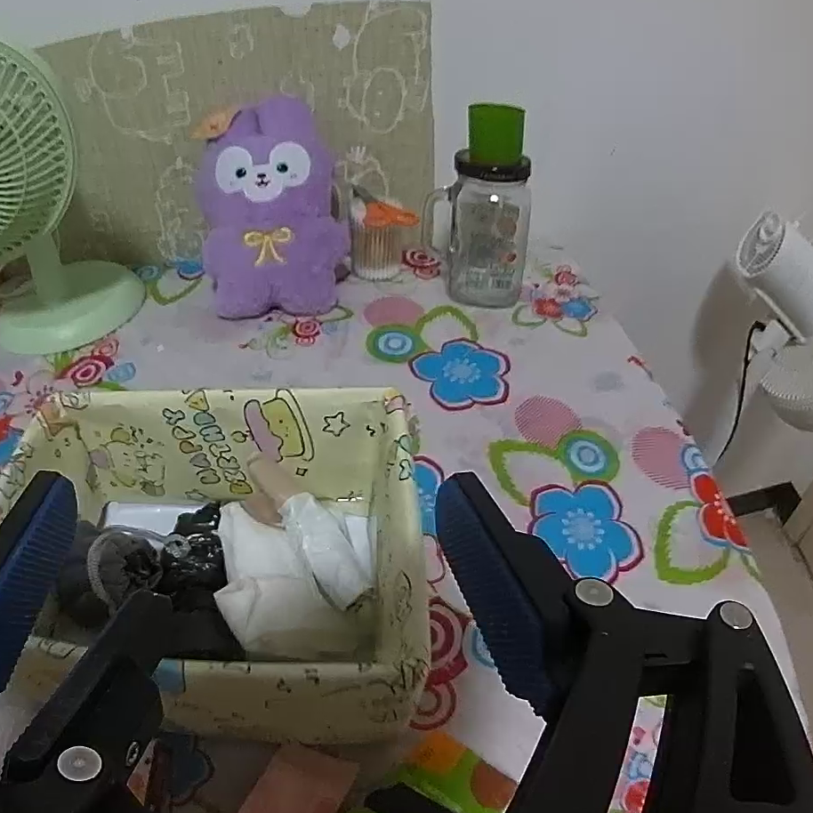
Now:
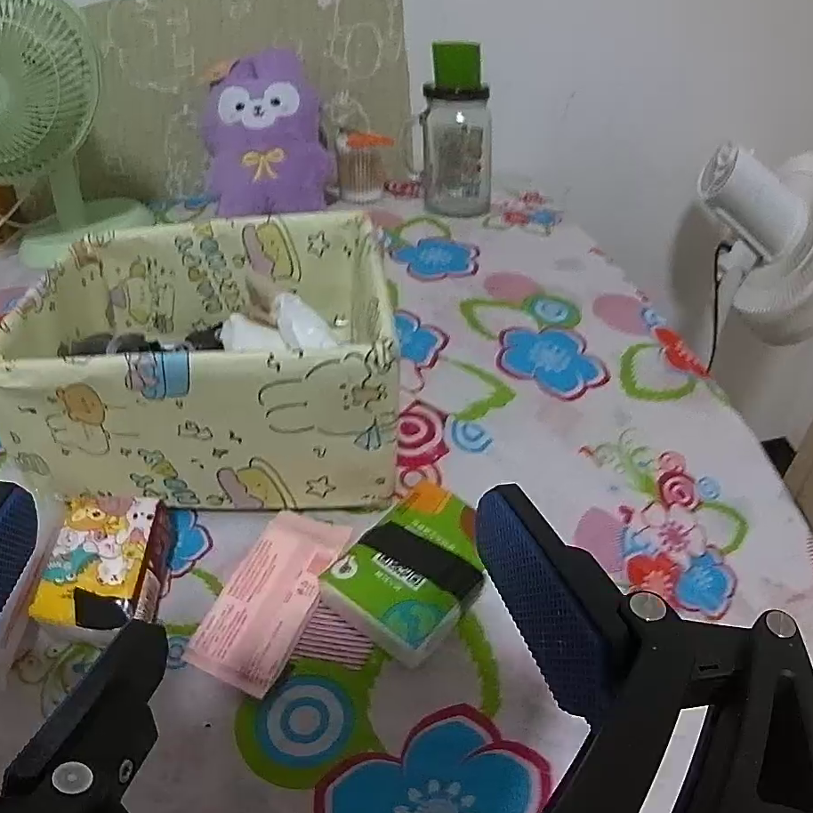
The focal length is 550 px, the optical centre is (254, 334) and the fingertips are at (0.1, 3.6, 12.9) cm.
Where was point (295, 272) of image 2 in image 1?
[307, 451]
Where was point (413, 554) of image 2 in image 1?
out of view
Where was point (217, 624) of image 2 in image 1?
out of view
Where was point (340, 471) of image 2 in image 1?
[350, 731]
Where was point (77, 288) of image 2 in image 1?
[52, 456]
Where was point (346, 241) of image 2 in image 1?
[369, 421]
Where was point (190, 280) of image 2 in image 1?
[182, 452]
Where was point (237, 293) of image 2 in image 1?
[238, 467]
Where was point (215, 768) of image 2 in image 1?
out of view
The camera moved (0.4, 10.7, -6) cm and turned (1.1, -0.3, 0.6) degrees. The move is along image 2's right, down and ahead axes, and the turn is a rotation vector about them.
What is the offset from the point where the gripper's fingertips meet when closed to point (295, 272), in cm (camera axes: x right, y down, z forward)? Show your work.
Same point in image 1: (307, 451)
Lens distortion: small
Corrected for the turn = (307, 451) rotated by (-1.1, 0.3, -0.6) degrees = (311, 462)
Disparity in y = 462 - 272 = 190 px
Pixels from centre = 462 - 334 = 128 px
Depth = (focal length × move down - pixels from centre × move ahead) / disparity = (550 × 10.7 - 128 × (-6)) / 190 = (5885 - (-768)) / 190 = 6653 / 190 = 35.0 cm
Right of the camera = (x - centre x) × depth / focal length = (295 - 254) × 35.0 / 550 = 2.6 cm
Down from the camera = (y - centre y) × depth / focal length = (272 - 334) × 35.0 / 550 = -3.9 cm
From the fingertips = (right, down, depth) - fingertips = (2.6, -3.9, 35.0) - (0.1, 3.6, 12.9) = (2.5, -7.5, 22.1) cm
Between the fingers? no
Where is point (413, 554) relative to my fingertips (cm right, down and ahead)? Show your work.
Same point in image 1: out of view, so can't triangulate
Estimated depth ≈ 20.4 cm
Right of the camera ≈ 6.5 cm
Down from the camera ≈ 8.9 cm
From the fingertips = (right, down, depth) - fingertips = (6.5, 8.9, 20.4) - (0.1, 3.6, 12.9) = (6.4, 5.3, 7.5) cm
Between the fingers? no
